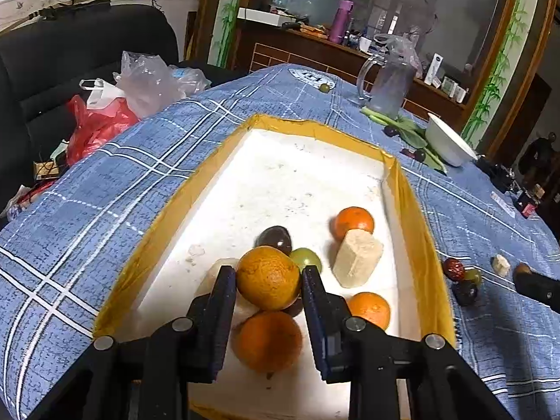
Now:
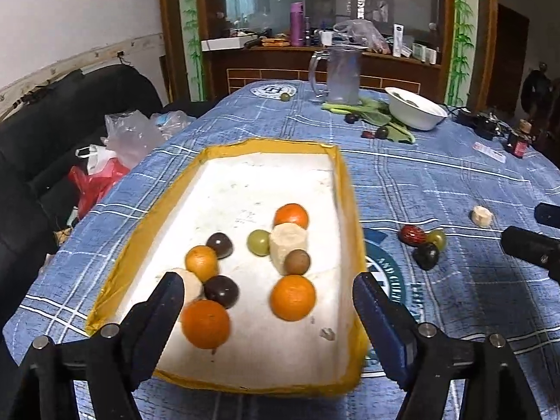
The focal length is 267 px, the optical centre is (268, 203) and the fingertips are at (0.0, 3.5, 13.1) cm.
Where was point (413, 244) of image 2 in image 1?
[454, 278]
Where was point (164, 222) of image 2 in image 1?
[204, 188]
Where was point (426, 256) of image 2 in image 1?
[466, 293]
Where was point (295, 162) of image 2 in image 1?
[346, 160]
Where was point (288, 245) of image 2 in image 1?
[365, 256]
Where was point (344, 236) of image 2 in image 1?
[403, 255]
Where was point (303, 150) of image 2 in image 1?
[361, 150]
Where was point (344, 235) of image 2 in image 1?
[402, 254]
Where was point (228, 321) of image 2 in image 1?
[299, 339]
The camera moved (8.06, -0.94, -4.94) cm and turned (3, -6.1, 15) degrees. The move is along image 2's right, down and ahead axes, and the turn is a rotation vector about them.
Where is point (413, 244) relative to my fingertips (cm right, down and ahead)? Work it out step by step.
In image 1: (454, 278)
Lens distortion: too large to triangulate
Depth ~ 24.5 cm
Right of the camera ~ 15.0 cm
Down from the camera ~ 4.3 cm
From the fingertips = (right, down, depth) - fingertips = (15.0, 4.3, 24.5) - (0.0, 3.5, 13.1) = (15.0, 0.8, 11.4) cm
Between the fingers? no
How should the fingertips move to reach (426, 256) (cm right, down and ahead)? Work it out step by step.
In image 1: (466, 293)
Lens distortion: too large to triangulate
Depth ~ 22.0 cm
Right of the camera ~ 15.2 cm
Down from the camera ~ 5.1 cm
From the fingertips = (right, down, depth) - fingertips = (15.2, 5.1, 22.0) - (0.0, 3.5, 13.1) = (15.2, 1.6, 8.9) cm
Between the fingers? no
